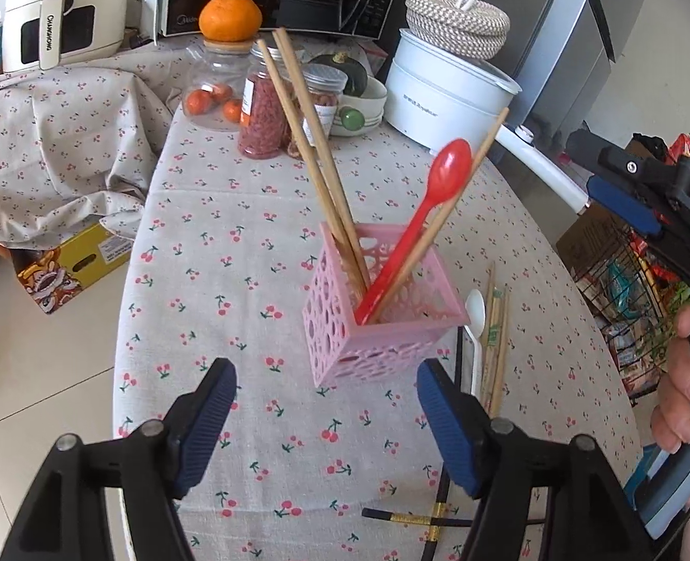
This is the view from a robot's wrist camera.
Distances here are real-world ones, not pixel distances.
I'm wondering how far point (54, 244) is from point (226, 467). Reply in plain English. Answer: Straight line: 51.8 centimetres.
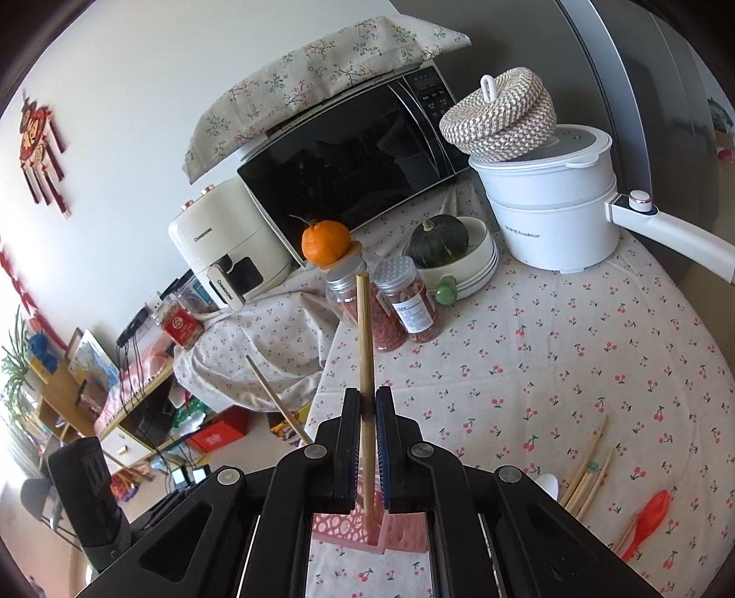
I'm wondering how far point (520, 128) is from point (603, 310). Reply in plain English. Answer: Straight line: 24.6 centimetres.
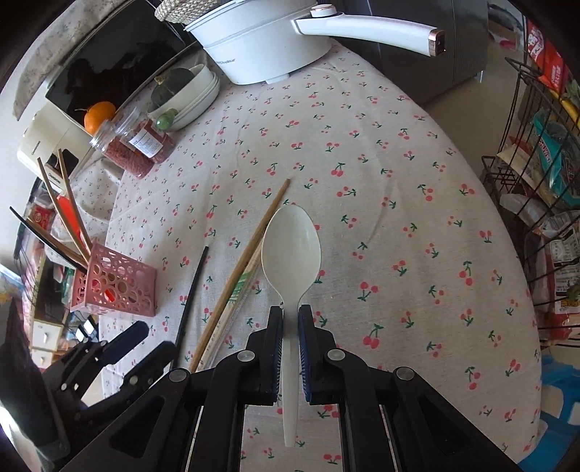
I'm wondering how far point (195, 351) is from point (281, 134). Reply in plain English. Answer: Straight line: 26.3 centimetres.
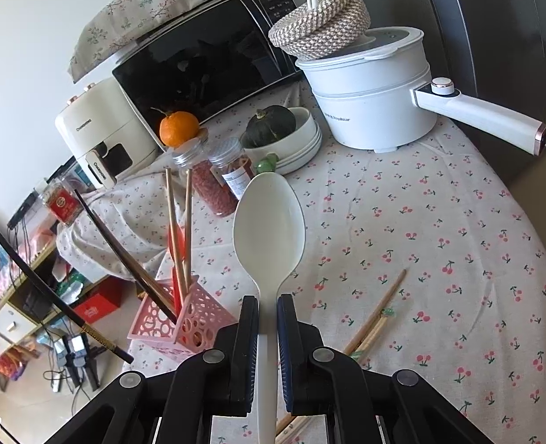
I'm wondering how far point (343, 181) is from point (360, 317). Reply in plain English. Answer: Straight line: 23.1 centimetres.
